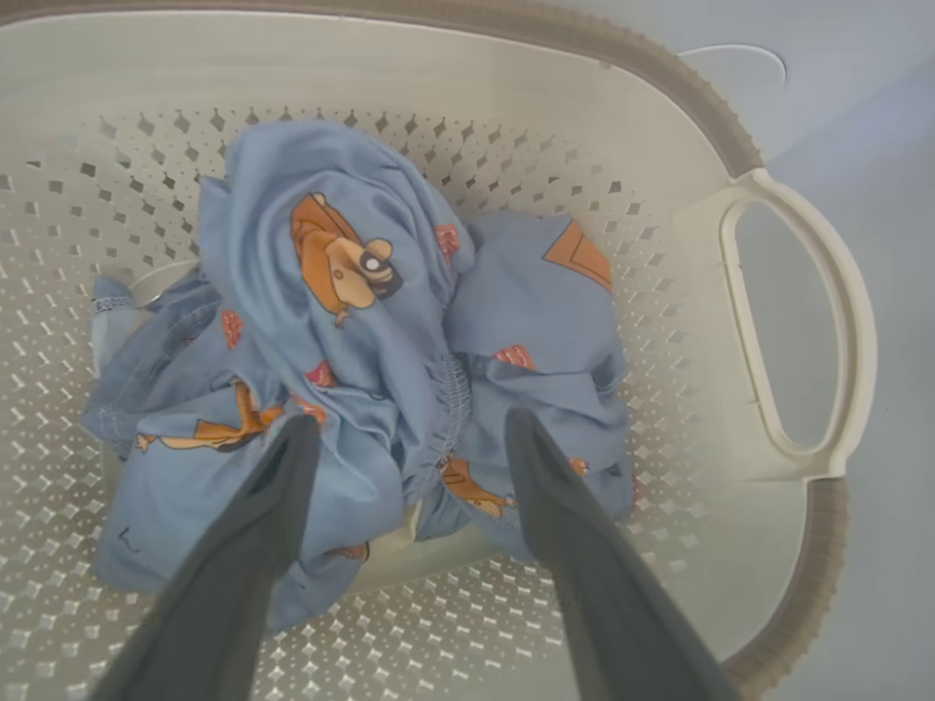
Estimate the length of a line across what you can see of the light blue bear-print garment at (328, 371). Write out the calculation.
Real size ≈ 21.3 cm
Edges: (92, 392), (620, 347)
Size in the image = √((620 − 92)² + (392 − 347)²) = 530 px
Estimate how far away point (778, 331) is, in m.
0.170
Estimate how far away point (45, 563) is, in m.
0.158
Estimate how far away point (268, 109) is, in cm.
17.2
